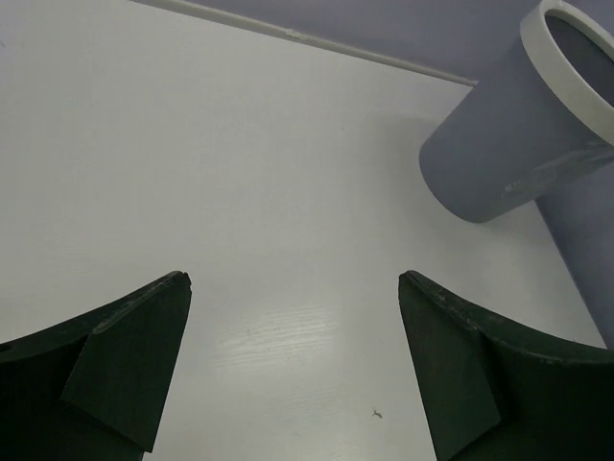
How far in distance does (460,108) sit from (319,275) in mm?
368

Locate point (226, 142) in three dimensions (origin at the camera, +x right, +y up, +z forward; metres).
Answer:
(-0.113, 0.128, 0.513)

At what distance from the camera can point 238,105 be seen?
55.1 cm

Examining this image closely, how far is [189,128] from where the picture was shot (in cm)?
49.6

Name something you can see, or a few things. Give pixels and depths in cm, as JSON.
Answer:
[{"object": "table", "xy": [240, 174], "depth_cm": 50.0}, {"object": "bin", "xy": [490, 163], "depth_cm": 56.0}]

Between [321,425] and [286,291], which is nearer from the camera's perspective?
[321,425]

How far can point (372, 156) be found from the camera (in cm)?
63.4

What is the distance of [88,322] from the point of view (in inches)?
3.65

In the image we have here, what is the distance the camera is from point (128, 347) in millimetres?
99

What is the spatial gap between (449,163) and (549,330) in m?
0.335

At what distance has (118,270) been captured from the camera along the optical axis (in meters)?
0.384

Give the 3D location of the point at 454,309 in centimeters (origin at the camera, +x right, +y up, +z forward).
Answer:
(3.9, -2.0, 10.0)

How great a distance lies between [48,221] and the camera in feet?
1.228

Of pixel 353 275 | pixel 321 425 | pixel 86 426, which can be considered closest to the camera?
pixel 86 426

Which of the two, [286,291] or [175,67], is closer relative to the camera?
[286,291]

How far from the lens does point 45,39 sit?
45.7cm

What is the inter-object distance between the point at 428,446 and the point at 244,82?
564 mm

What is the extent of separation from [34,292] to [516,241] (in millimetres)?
746
